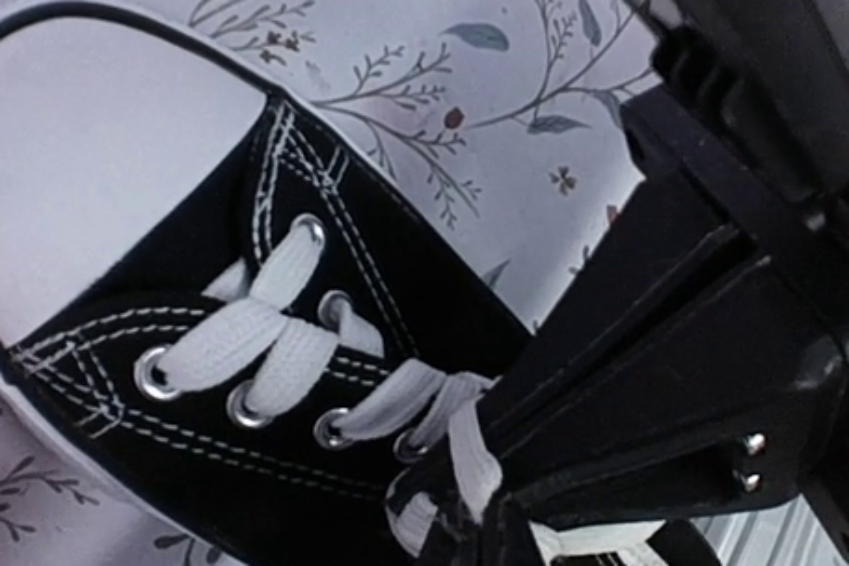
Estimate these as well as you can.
How far must the jaws travel forward to reach the level of the shoe at (196, 289)? That'd be 22 mm.
how much do we translate the arm in the plane normal to the approach direction to target the shoe at (196, 289) Adjust 48 mm left and 31 mm up.
